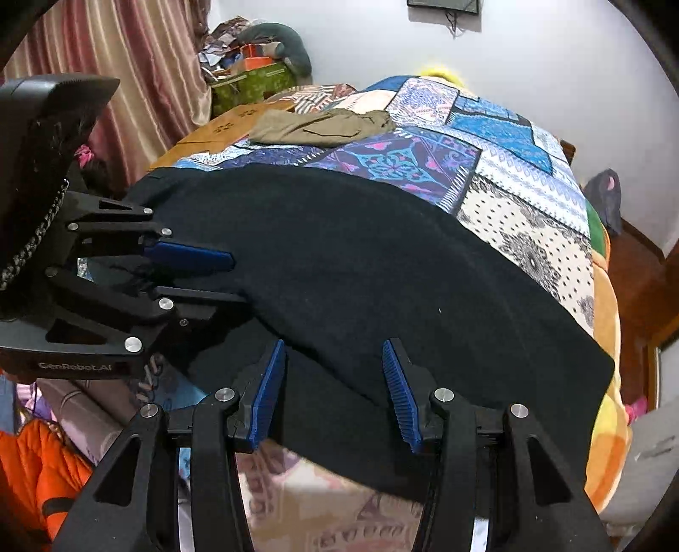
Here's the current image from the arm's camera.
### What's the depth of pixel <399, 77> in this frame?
approx. 0.669 m

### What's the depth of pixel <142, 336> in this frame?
approx. 0.082 m

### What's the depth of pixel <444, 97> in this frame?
approx. 0.576 m

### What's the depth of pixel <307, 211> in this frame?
approx. 0.198 m

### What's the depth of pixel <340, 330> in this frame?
approx. 0.131 m

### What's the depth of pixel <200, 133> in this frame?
approx. 0.767 m

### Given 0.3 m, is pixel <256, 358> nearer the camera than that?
yes

